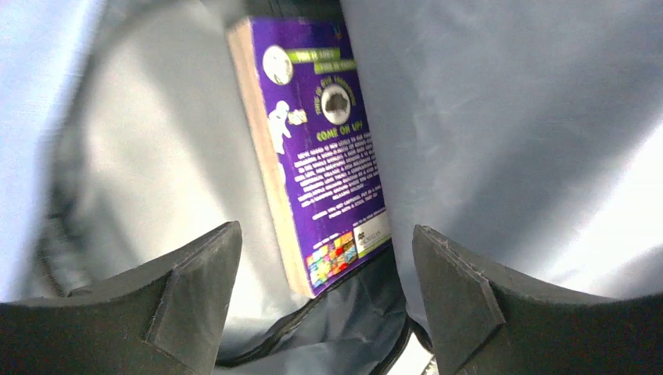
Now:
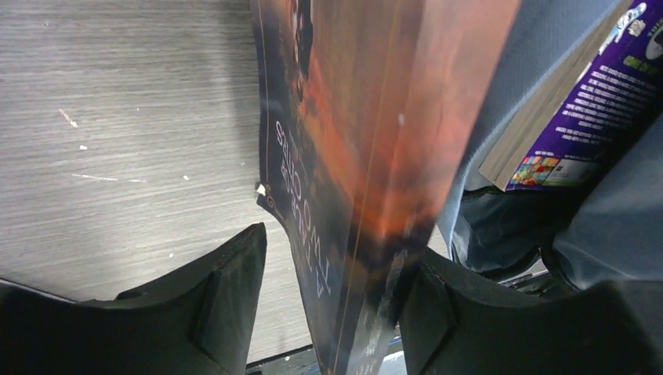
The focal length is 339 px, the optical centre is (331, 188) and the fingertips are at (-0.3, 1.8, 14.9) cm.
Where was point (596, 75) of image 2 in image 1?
[302, 163]
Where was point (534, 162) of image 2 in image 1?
[324, 253]
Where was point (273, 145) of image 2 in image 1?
out of view
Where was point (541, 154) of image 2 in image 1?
[324, 243]
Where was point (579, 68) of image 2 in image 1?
[279, 170]
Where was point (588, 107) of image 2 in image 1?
[326, 184]
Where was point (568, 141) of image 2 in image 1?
[340, 215]
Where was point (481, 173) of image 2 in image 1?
[293, 295]
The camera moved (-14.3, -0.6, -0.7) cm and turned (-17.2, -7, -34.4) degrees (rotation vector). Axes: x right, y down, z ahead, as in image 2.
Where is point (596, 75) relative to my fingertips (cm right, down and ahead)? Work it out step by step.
Match in image 1: (302, 163)
Lens distortion: small
Corrected for the turn = (302, 163) rotated by (17.2, 7, 34.4) degrees = (393, 61)
Parallax in x = 393 - 596 = -203 px
Pixels from centre = 393 - 331 = 62 px
Depth = (focal length * move right - pixels from centre * move ahead) / parallax = (339 * (-14.3) - 62 * (-0.7)) / (-203) = (-4847.7 - (-43.4)) / (-203) = -4804.3 / (-203) = 23.7 cm
Right of the camera ~ 18.8 cm
Down from the camera ~ -8.0 cm
Offset = (right, down, depth) - fingertips = (18.8, -8.0, 23.7) - (-0.3, 1.8, 14.9) = (19.1, -9.8, 8.8) cm
Between the fingers? no
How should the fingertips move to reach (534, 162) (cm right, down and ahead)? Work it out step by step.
Match in image 1: (324, 253)
Lens distortion: small
Corrected for the turn = (324, 253) rotated by (17.2, 7, 34.4) degrees = (358, 153)
Parallax in x = 358 - 534 = -176 px
Pixels from centre = 358 - 331 = 27 px
Depth = (focal length * move right - pixels from centre * move ahead) / parallax = (339 * (-14.3) - 27 * (-0.7)) / (-176) = (-4847.7 - (-18.9)) / (-176) = -4828.8 / (-176) = 27.4 cm
Right of the camera ~ 16.6 cm
Down from the camera ~ -2.1 cm
Offset = (right, down, depth) - fingertips = (16.6, -2.1, 27.4) - (-0.3, 1.8, 14.9) = (16.9, -3.9, 12.5) cm
Between the fingers? no
